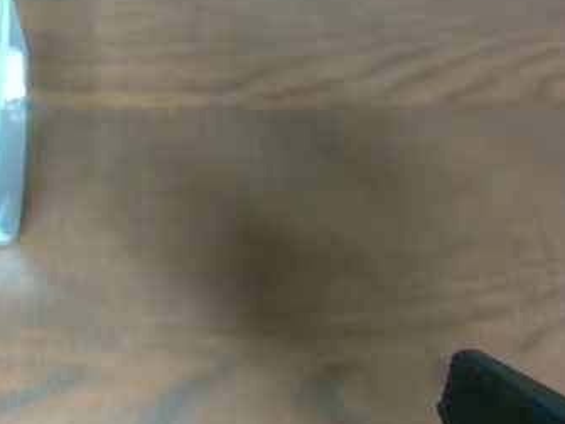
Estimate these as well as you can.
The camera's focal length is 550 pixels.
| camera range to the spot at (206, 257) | 35 cm |
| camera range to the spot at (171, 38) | 42 cm |
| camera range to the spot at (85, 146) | 37 cm |
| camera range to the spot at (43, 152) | 36 cm |
